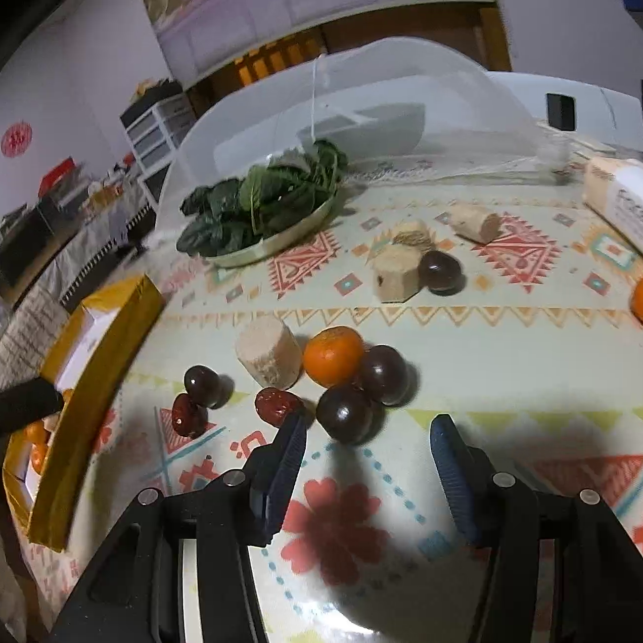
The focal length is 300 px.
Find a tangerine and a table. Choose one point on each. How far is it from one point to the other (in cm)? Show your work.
Tangerine: pixel (333, 356), depth ≈ 14.7 cm
Table: pixel (519, 346), depth ≈ 15.3 cm
Gap in the image plane ≈ 10.1 cm
Depth gap = 15.3 − 14.7 = 0.6 cm
Total distance = √(gap in the image plane² + depth gap²) = √(10.1² + 0.6²) = 10.1 cm
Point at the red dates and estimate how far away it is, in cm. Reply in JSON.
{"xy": [277, 405], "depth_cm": 14.8}
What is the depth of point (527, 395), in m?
0.135
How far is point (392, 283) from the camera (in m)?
0.187
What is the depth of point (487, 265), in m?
0.200
